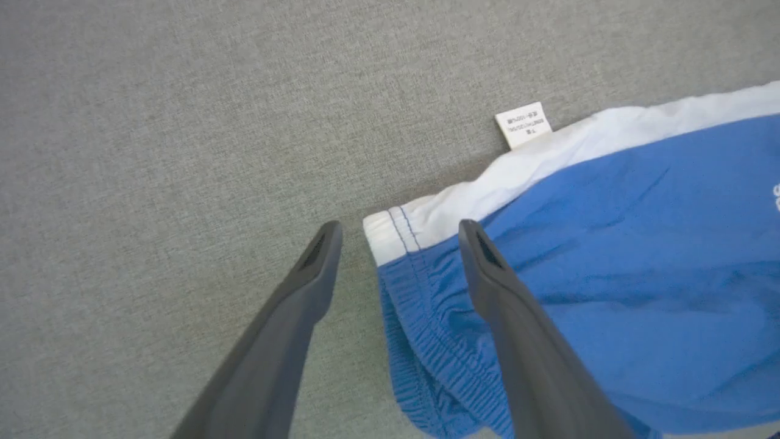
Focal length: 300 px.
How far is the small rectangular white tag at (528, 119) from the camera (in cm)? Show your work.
Real span ≈ 2.4 cm
Edges: (502, 132), (544, 113)
Apparent span = √((544 - 502)² + (132 - 113)²) = 46 px
Depth = focal length · real span / apparent span = 300 · 2.4 / 46 = 15.7 cm
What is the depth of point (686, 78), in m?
0.152
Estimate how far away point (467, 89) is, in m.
0.147
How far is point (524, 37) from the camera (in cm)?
14.9
